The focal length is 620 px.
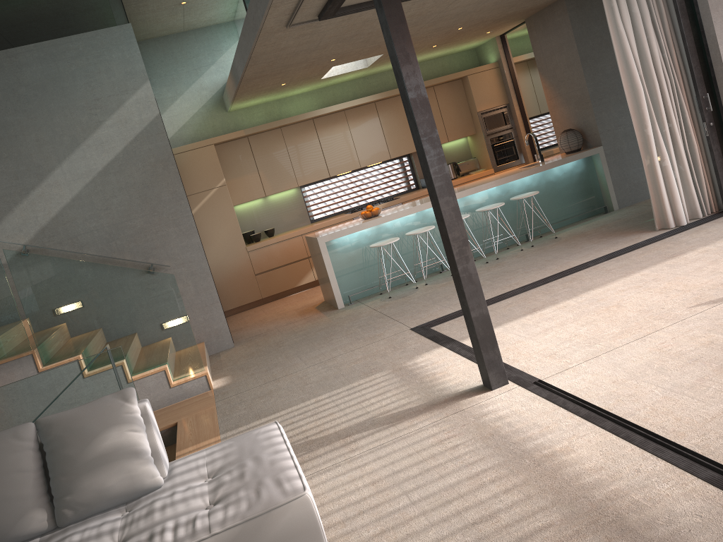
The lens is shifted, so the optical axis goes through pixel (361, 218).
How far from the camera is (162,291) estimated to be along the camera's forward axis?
568 cm

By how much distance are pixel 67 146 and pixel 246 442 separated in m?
4.74

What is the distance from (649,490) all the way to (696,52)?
5389mm

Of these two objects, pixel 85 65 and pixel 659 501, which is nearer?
pixel 659 501

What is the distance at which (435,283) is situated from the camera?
7351mm

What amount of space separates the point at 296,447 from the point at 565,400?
65.4 inches

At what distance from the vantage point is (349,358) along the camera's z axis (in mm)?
5426

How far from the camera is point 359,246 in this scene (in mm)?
7722

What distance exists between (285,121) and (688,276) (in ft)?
19.9

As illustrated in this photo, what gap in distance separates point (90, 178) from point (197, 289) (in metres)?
1.66

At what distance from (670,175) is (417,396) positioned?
409 centimetres

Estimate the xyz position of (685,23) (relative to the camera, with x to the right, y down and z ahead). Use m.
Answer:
(3.35, -2.01, 6.44)

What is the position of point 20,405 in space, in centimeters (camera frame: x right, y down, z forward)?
(-189, 104, 346)

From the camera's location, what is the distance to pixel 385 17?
12.2ft

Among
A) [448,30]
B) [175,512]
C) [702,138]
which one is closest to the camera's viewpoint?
[175,512]

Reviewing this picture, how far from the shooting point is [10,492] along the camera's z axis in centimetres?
279

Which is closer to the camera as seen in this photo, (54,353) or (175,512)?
(175,512)

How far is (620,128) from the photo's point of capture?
853 centimetres

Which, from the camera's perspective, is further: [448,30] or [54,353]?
[448,30]

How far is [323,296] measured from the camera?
856 centimetres

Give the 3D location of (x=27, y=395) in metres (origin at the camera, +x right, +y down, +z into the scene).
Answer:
(-1.85, 0.98, 3.47)

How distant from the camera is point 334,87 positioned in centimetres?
1018

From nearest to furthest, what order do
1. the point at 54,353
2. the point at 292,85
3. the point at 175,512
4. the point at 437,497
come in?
1. the point at 175,512
2. the point at 437,497
3. the point at 54,353
4. the point at 292,85
